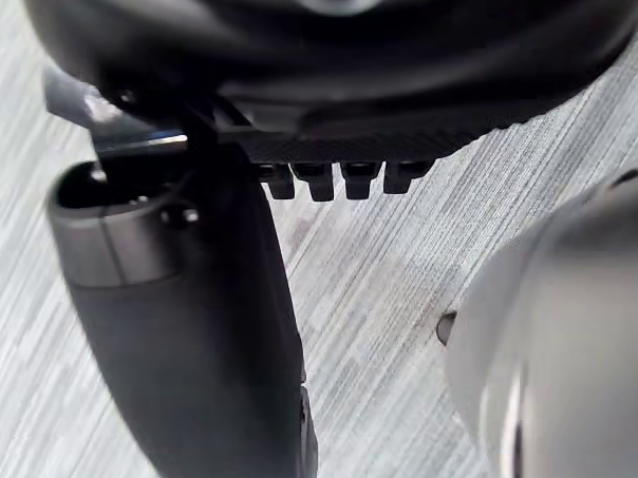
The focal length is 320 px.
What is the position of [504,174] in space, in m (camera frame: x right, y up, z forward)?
(0.310, 0.107, 0.520)

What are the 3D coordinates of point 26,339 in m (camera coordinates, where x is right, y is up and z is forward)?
(-0.578, -0.199, 0.622)

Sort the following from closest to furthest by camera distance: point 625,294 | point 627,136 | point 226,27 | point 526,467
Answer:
point 226,27
point 625,294
point 526,467
point 627,136

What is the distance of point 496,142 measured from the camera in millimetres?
520

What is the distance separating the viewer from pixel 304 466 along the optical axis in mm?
64

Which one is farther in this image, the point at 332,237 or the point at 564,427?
the point at 332,237

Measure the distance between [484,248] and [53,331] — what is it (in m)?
0.817

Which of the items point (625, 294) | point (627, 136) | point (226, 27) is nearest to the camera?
point (226, 27)

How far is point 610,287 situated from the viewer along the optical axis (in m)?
0.111

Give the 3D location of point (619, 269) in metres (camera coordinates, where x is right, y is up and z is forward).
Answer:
(0.108, -0.011, 0.110)

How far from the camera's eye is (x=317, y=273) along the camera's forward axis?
0.572 m

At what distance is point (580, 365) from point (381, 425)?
1.761 ft

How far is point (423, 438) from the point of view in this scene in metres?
0.548

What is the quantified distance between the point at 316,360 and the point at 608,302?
531 mm

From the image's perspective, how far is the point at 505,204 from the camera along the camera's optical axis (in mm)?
522

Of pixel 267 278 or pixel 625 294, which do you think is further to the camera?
pixel 625 294

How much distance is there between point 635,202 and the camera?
0.394 ft

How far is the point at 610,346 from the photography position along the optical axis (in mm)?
104

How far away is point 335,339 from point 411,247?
0.216 meters

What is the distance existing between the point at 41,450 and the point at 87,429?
0.130 meters

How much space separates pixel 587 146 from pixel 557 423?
0.562m

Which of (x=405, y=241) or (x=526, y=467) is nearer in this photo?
(x=526, y=467)

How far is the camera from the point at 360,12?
0.036 metres
